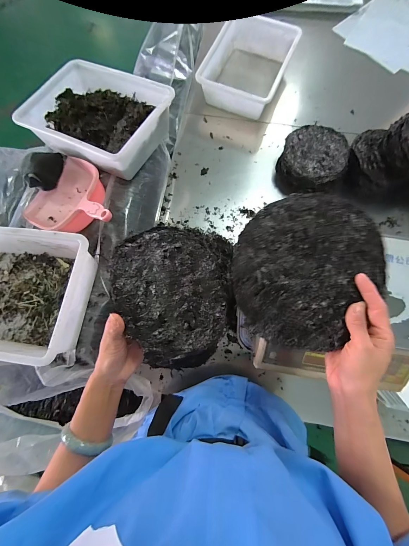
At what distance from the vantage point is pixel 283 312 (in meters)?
0.34

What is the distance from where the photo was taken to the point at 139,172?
2.357 ft

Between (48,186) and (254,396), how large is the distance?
0.76 meters

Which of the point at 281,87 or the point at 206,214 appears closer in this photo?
the point at 206,214

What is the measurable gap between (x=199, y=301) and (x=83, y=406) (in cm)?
22.5

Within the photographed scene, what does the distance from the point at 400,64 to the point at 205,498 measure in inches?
58.46

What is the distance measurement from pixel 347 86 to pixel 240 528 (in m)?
1.34

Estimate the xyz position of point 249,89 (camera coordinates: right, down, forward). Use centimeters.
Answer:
(17.6, -71.4, 96.4)

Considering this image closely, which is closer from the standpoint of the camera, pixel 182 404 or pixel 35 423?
pixel 182 404

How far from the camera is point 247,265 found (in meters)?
0.34

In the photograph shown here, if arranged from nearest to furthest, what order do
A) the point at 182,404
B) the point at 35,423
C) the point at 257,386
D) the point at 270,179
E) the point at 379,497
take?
1. the point at 379,497
2. the point at 182,404
3. the point at 257,386
4. the point at 35,423
5. the point at 270,179

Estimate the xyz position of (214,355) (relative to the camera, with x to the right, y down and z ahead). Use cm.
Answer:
(3.0, 24.4, 73.5)

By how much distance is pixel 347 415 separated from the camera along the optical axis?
0.986 feet

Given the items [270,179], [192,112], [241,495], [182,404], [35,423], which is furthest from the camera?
[192,112]

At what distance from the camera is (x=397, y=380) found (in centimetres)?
52.6

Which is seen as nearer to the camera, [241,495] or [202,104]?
[241,495]

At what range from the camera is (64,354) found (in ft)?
1.92

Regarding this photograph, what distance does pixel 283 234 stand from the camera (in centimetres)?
33.5

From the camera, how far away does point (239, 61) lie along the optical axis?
40.13 inches

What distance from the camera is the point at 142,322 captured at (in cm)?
34.4

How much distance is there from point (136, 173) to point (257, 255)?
0.53 metres

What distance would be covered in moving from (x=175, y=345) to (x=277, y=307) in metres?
0.15

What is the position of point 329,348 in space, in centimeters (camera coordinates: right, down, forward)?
(16.8, 10.1, 33.1)
